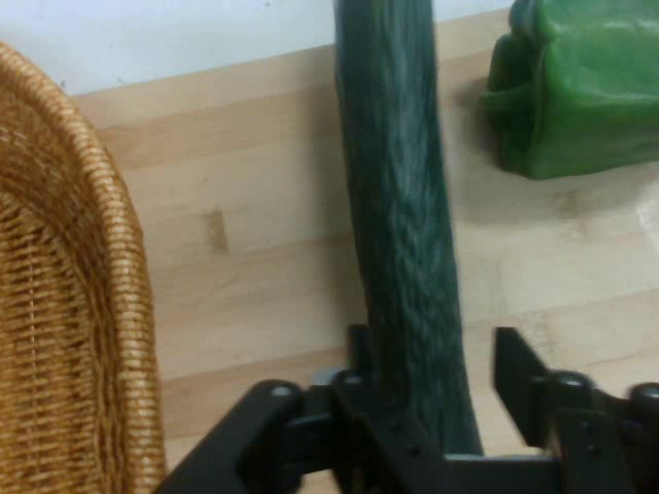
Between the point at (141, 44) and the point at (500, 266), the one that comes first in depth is the point at (500, 266).
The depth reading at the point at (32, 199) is 267 millimeters.
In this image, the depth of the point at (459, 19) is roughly 279 millimeters.
